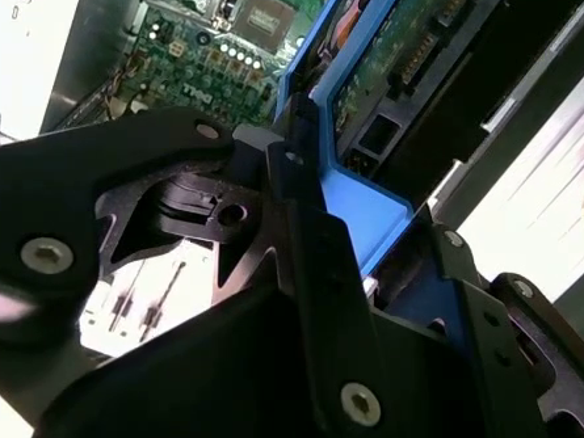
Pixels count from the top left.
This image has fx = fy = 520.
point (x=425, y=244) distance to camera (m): 0.126
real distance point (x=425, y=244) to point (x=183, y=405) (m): 0.078
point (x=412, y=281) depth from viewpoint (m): 0.124
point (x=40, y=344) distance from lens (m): 0.069
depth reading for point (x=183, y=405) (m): 0.065
